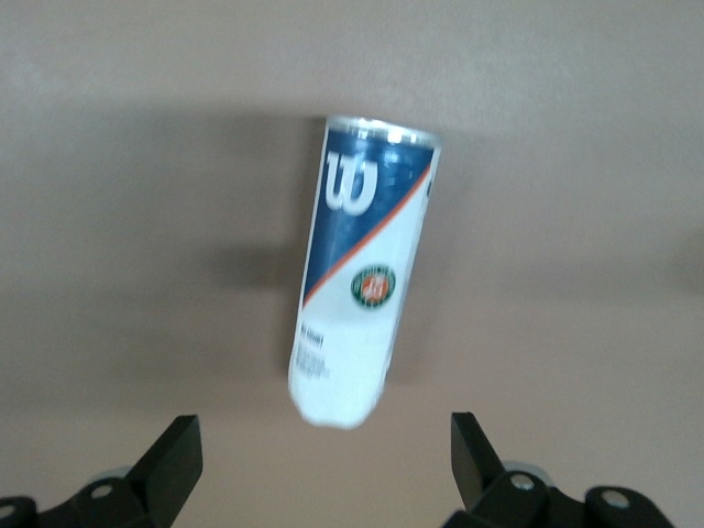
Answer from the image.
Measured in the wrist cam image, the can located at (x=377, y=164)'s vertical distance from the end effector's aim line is 107 millimetres up.
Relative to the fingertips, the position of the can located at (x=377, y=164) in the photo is higher.
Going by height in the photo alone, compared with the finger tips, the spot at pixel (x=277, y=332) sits higher.
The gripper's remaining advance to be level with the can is 87 millimetres.
